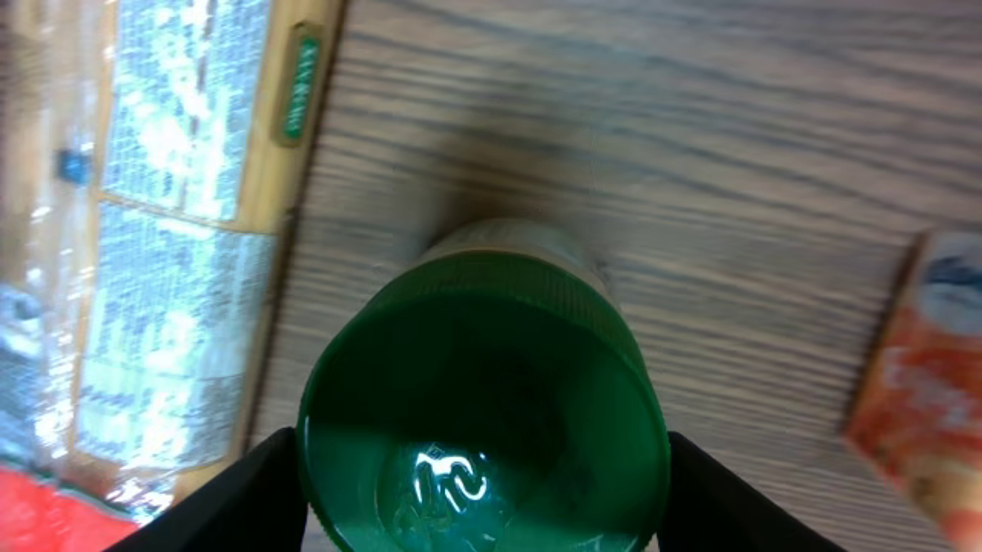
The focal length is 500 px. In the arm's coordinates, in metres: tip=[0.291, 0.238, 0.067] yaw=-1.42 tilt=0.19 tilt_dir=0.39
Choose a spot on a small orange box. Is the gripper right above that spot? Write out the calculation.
Small orange box: at (915, 423)
Going straight down, the gripper lands at: (485, 456)
Error right in the image ~ 0.118 m
Error up in the image ~ -0.016 m, after correcting for the viewing angle (in raw pixels, the point is above the landing spot)
Image right, in the arm's axes = (cos(yaw), sin(yaw)) = (cos(-1.42), sin(-1.42)) = (0.150, -0.989)
Image up, in the arm's axes = (-sin(yaw), cos(yaw)) = (0.989, 0.150)
Move = error right * image right + error up * image up = 0.118 * (0.150, -0.989) + (-0.016) * (0.989, 0.150) = (0.002, -0.119) m
New position = tip + move = (0.291, 0.238) + (0.002, -0.119) = (0.293, 0.119) m
Distance to move = sqrt(0.002**2 + (-0.119)**2) = 0.119 m
Lined up (within 0.02 m)? 0.119 >= 0.02, so no
